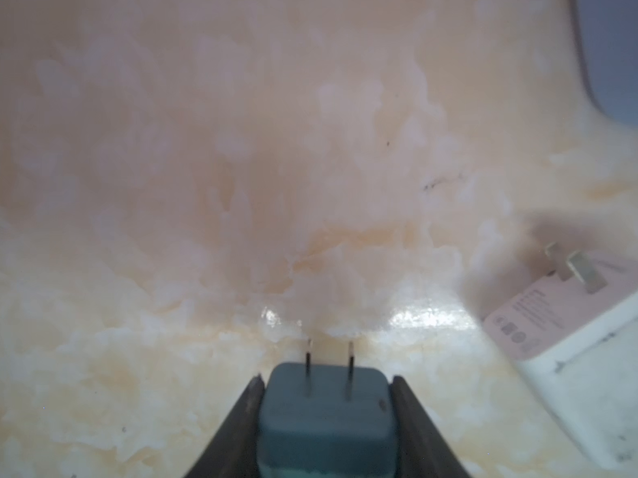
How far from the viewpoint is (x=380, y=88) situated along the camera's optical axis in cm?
10.9

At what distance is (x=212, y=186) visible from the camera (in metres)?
0.123

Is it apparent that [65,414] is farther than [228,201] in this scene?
Yes

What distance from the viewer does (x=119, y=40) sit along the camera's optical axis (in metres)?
0.115

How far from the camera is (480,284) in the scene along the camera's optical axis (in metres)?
0.121

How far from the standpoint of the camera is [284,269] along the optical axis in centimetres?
12.8

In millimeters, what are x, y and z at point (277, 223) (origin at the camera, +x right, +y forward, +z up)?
(-19, 124, 6)

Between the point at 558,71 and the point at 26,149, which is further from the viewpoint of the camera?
the point at 26,149

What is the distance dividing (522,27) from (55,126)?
0.198 metres

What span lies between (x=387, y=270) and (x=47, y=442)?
0.707 ft

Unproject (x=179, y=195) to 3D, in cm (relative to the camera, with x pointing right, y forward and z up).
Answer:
(-6.4, 12.6, 1.8)

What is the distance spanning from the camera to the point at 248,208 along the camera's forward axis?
124 mm

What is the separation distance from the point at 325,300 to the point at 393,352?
41 mm

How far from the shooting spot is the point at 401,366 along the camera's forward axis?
13.3 cm

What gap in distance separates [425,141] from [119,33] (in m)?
0.133

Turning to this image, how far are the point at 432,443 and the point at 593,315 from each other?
0.074 meters

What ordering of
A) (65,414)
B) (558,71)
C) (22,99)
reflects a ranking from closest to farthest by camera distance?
(558,71)
(22,99)
(65,414)

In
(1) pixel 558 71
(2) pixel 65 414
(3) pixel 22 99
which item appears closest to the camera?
(1) pixel 558 71

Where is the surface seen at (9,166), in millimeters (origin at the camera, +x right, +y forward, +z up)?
(-144, 130, 32)

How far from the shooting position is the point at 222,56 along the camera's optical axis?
11.2 centimetres

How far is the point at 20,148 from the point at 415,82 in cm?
17.7

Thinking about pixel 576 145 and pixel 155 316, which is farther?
pixel 155 316

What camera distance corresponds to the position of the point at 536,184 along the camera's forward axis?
11.1cm
